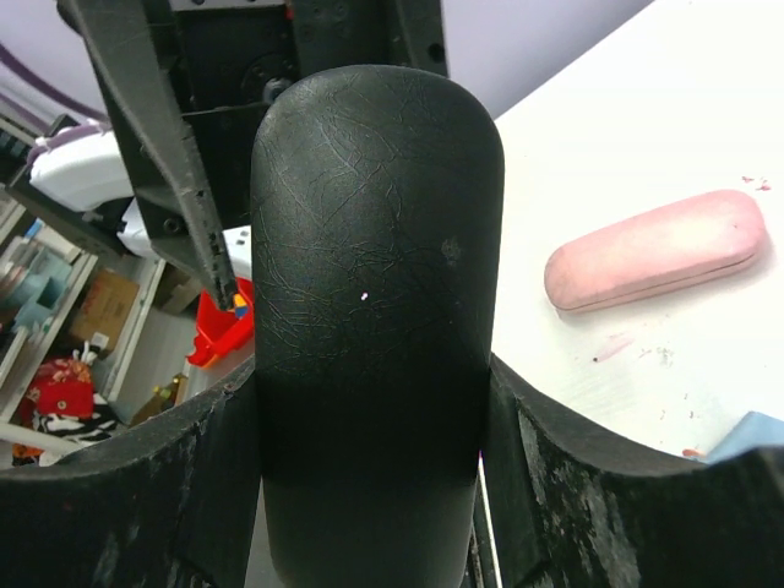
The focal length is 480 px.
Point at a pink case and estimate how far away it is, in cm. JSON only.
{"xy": [698, 239], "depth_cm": 33.3}
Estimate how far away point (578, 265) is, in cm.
39.2
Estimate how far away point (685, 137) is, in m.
0.42
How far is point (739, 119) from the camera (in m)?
0.40
